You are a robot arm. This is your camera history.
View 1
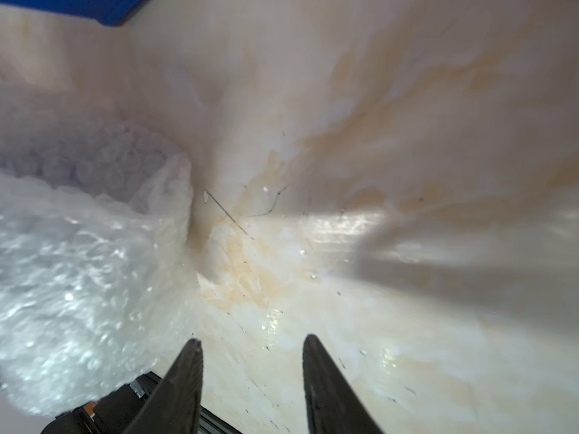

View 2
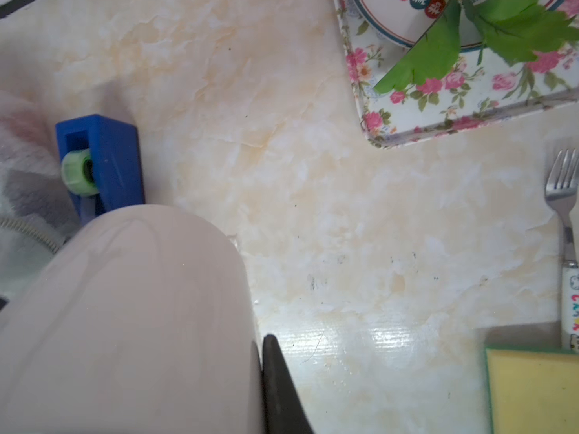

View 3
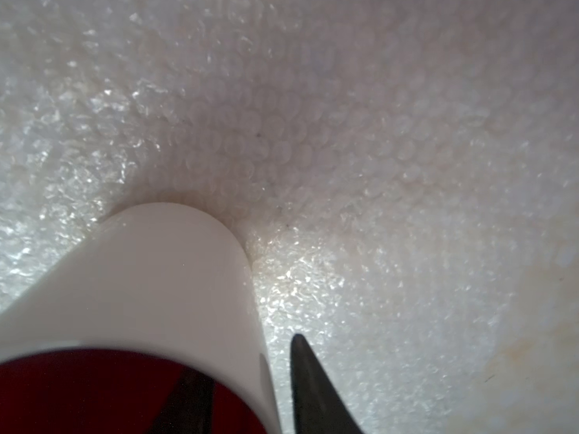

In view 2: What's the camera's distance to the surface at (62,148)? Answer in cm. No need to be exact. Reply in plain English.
About 26 centimeters from the camera.
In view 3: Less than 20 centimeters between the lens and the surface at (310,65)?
yes
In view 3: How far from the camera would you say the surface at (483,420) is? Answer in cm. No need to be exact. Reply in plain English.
22 centimeters or so.
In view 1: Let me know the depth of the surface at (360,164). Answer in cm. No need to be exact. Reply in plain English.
Its depth is about 9 centimeters.
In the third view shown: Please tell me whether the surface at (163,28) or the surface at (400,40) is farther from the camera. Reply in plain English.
The surface at (400,40), it's more distant.
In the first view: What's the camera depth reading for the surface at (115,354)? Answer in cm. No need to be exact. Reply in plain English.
The camera is 11 centimeters from the surface at (115,354).
